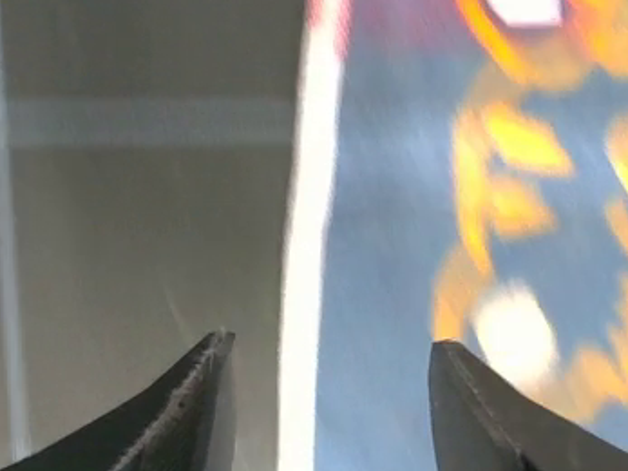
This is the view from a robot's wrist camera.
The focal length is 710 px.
From where the picture was taken, pixel (219, 450) is about 12.8 cm away.
Pixel (438, 17) appears at a camera distance of 21.9 cm.
Along the camera's viewing axis, pixel (138, 234) is 22.1 cm out.
From the viewpoint of this photo, pixel (275, 187) is 22.2 cm away.
Pixel (37, 240) lies at roughly 21.9 cm from the camera.
The picture puts pixel (55, 129) at a depth of 21.6 cm.
The Euclidean distance from pixel (37, 240) to pixel (275, 187) measures 7.4 cm.
